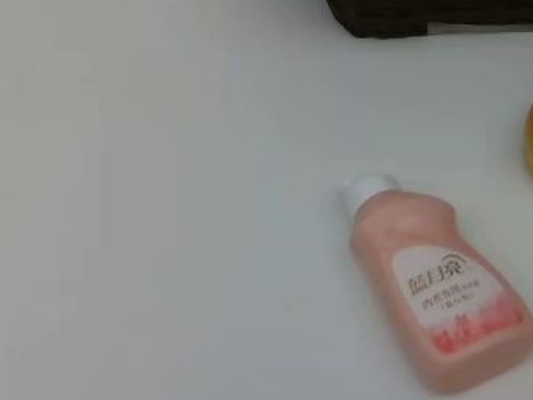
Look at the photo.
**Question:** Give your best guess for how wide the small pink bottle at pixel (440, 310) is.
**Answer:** Around 0.050 metres

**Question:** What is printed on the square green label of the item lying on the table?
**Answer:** The label is not square and green; it is a rounded, pale label with Chinese characters and a pink floral design.

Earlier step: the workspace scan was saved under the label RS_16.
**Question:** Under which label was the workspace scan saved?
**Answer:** The workspace scan was saved under the label RS_16.

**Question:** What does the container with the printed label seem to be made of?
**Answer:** Plastic

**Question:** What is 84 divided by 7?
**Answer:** 84 divided by 7 is 12.

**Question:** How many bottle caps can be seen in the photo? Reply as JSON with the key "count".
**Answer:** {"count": 1}

